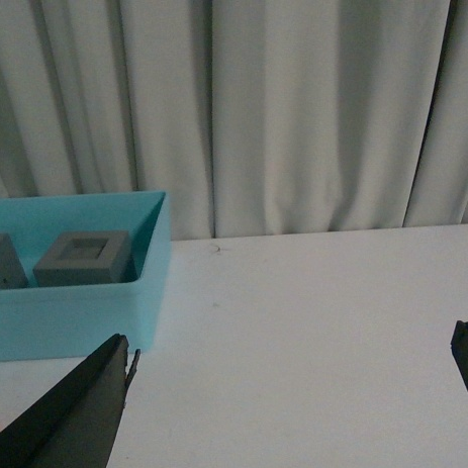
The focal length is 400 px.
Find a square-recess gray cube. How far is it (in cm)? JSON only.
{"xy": [83, 257], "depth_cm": 48.7}
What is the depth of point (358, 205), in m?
0.668
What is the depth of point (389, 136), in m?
0.595
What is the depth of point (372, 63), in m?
0.536
